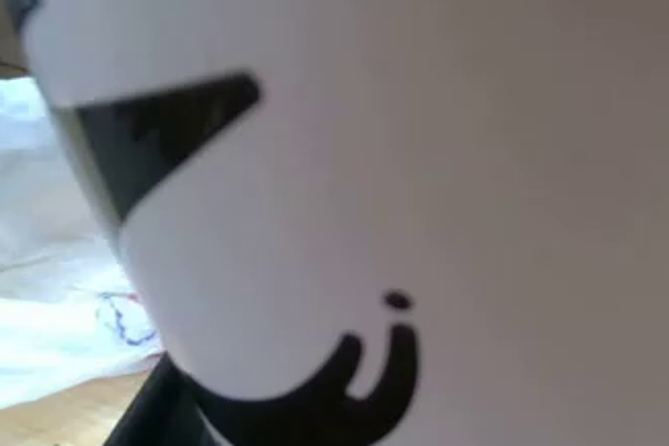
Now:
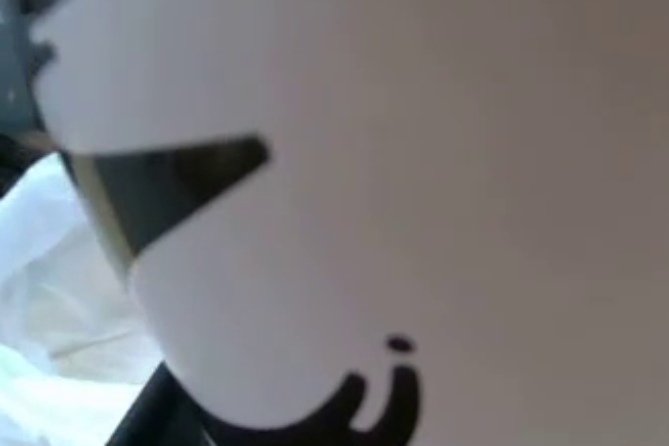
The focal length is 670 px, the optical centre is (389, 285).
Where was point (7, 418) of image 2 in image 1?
out of view
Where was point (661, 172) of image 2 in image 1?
out of view
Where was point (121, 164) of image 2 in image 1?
on the gripper
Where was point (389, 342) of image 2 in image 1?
moved
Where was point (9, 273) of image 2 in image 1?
out of view
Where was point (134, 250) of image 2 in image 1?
on the gripper
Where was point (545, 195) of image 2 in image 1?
out of view
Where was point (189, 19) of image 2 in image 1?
out of view
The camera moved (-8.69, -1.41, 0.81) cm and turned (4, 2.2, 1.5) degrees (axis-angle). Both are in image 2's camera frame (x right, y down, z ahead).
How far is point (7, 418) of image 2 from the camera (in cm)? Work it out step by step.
Match in image 1: out of view, so can't triangulate
Depth ≈ 34.5 cm
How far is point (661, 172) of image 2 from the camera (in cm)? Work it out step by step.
Match in image 1: out of view, so can't triangulate
Depth ≈ 4.3 cm
